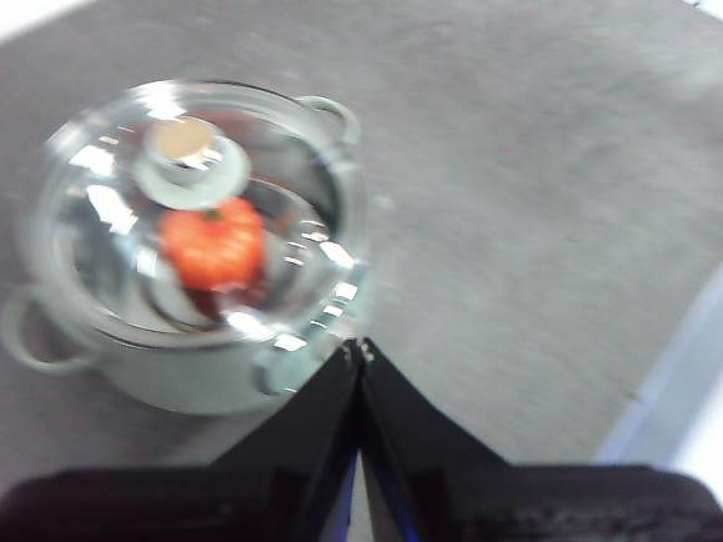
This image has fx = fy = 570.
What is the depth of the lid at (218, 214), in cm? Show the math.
True size ≈ 23.7 cm
Edges: (26, 214), (361, 214)
Size in the image = 361 - 26 = 335 px
Distance from the camera = focal length · true size / size in the image = 570 · 23.7 / 335 = 40.3 cm
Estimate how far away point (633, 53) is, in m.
0.758
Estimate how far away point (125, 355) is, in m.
0.368
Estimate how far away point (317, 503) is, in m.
0.081
